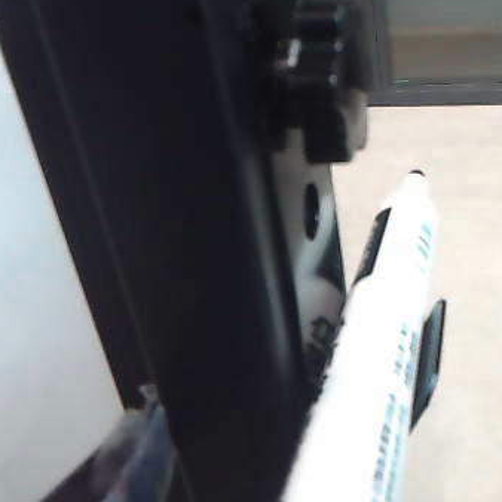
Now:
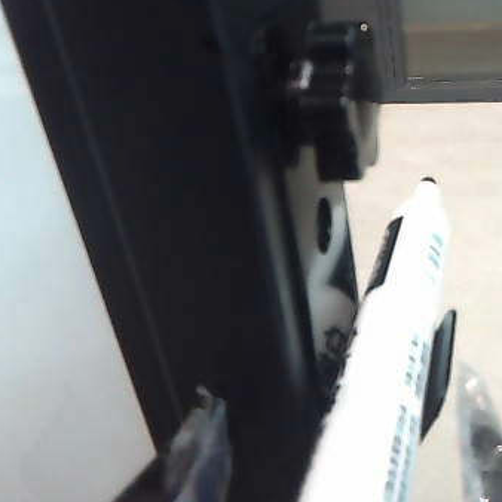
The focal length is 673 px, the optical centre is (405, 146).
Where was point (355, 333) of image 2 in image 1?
[343, 323]
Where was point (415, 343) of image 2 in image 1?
[403, 333]
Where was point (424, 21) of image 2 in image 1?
[409, 24]
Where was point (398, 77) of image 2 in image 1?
[384, 81]
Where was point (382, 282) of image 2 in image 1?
[370, 273]
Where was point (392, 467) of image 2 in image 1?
[381, 456]
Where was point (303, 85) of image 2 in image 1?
[291, 63]
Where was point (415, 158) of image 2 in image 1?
[400, 160]
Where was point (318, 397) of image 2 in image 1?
[305, 386]
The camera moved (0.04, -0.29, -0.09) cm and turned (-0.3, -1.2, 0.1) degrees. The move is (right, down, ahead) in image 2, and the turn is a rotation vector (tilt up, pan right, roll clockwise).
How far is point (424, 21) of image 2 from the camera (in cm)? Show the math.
Same point in image 1: (409, 24)
Lens distortion: small
With the camera's turn undone = (409, 24) rotated by (0.3, 1.2, -0.1) degrees = (423, 20)
Disparity in x = 423 - 424 = -1 px, too small to triangulate
Depth by eye ~ 208.8 cm
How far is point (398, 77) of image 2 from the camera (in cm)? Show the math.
Same point in image 1: (384, 81)
Lens distortion: small
With the camera's turn undone = (384, 81) rotated by (0.3, 1.2, -0.1) degrees = (398, 77)
Disparity in x = 398 - 398 = 0 px, too small to triangulate
Depth by eye ~ 216.5 cm
